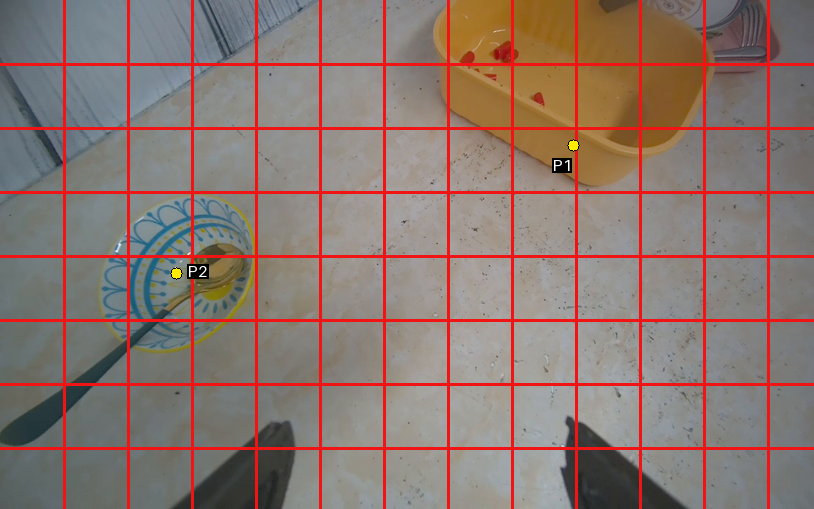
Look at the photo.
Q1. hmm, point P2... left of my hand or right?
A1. left

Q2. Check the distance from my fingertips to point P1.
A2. 27.4cm

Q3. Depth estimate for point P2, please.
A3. 25.9cm

